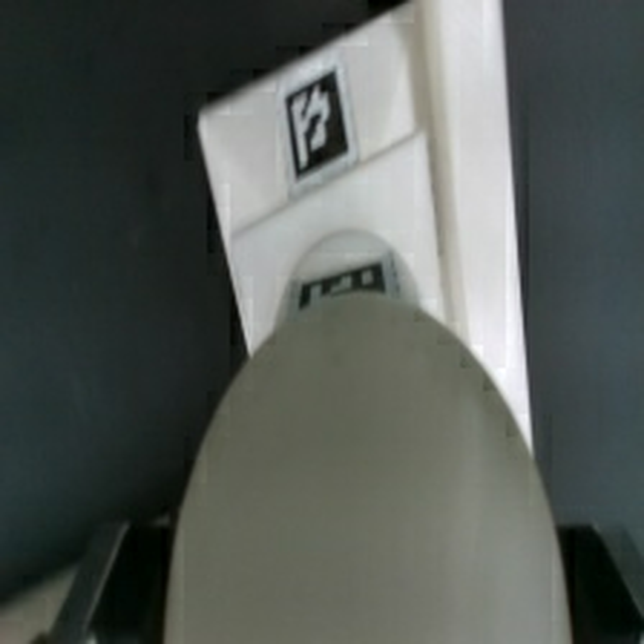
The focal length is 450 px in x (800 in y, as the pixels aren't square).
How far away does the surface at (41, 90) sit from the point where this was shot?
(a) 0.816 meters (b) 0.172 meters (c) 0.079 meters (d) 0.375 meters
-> (b) 0.172 meters
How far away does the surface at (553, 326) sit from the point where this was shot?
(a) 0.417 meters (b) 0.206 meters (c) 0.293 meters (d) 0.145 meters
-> (b) 0.206 meters
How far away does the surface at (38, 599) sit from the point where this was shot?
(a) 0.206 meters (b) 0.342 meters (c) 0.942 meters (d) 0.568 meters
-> (a) 0.206 meters
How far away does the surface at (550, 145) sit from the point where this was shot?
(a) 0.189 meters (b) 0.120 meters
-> (a) 0.189 meters
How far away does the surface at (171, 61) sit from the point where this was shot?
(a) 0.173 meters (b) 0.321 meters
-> (a) 0.173 meters
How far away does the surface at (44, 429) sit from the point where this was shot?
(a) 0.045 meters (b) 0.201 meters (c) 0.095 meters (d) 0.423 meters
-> (b) 0.201 meters
